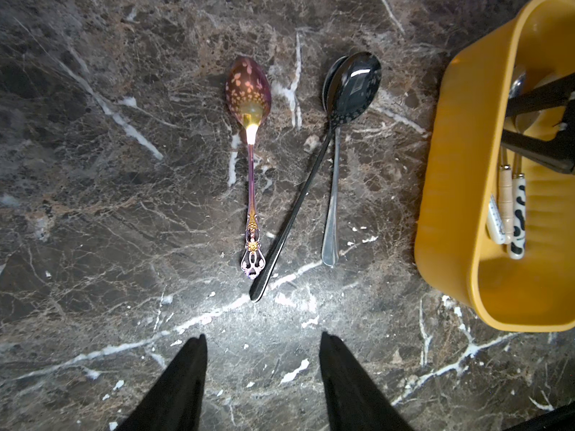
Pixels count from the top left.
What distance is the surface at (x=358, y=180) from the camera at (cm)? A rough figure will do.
I'd estimate 23 cm.
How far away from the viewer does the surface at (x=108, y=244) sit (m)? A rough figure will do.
Depth: 0.16 m.
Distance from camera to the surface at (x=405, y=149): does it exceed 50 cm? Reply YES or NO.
NO
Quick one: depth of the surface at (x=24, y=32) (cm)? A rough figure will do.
Close to 13 cm.
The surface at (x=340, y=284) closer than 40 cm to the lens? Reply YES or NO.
YES
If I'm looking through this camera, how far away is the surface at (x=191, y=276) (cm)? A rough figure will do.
19 cm.
